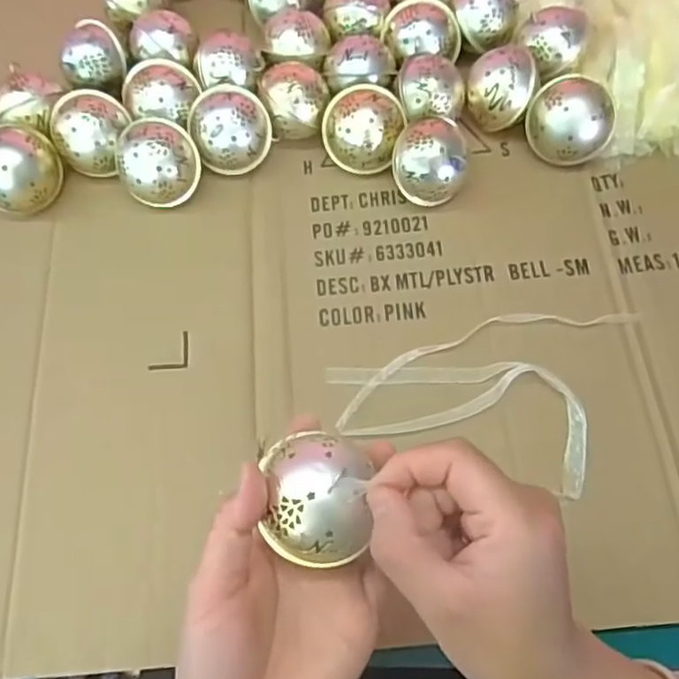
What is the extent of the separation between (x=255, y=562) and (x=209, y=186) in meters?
0.31

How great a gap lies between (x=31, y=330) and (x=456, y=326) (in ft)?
0.96

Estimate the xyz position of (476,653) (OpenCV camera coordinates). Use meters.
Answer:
(0.052, 0.120, 0.252)

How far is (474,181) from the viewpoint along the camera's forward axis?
0.50 metres

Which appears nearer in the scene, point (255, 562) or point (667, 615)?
point (255, 562)

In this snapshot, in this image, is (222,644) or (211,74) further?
(211,74)

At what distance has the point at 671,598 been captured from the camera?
0.37 metres

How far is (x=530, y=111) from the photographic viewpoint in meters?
0.48

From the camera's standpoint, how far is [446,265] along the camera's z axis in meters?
0.47

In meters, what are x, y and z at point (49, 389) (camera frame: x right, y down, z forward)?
(-0.194, 0.033, 0.443)

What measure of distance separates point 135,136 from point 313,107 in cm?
13.0

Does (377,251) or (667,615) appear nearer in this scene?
(667,615)

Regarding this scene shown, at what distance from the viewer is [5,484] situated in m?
0.42

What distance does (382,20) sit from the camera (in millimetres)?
523

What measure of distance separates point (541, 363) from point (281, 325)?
17.6cm

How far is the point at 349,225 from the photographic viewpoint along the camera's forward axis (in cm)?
49.0

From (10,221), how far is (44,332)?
0.10 metres

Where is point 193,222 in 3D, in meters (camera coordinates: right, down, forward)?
(-0.109, -0.087, 0.494)

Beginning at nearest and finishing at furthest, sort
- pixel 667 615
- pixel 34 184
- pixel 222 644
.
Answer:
pixel 222 644, pixel 667 615, pixel 34 184

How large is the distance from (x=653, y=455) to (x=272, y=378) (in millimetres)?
244

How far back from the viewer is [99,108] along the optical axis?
47.4 centimetres

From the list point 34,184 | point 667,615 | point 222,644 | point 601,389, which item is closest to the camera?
point 222,644

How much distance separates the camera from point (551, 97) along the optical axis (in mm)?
465
